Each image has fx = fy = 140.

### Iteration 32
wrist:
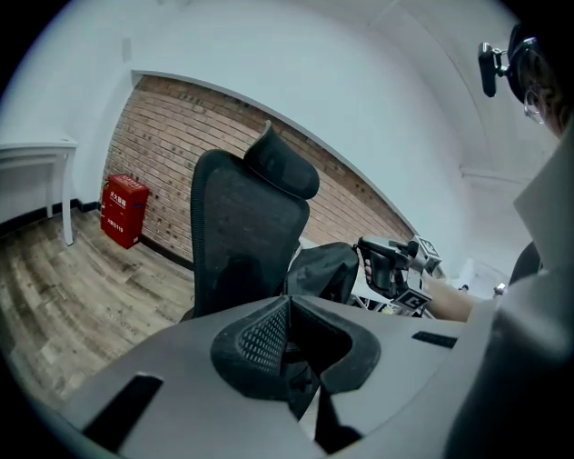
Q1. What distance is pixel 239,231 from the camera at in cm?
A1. 38.0

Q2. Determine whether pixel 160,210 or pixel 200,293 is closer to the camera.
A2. pixel 200,293

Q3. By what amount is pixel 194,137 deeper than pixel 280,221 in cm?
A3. 25.1


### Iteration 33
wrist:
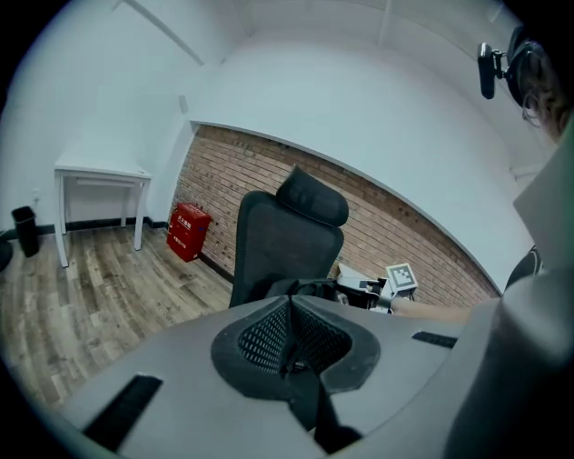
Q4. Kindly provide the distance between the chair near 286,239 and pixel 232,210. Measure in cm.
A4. 91.5

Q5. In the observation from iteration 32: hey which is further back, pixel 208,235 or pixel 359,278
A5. pixel 359,278

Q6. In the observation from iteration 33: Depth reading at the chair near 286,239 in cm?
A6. 50.2

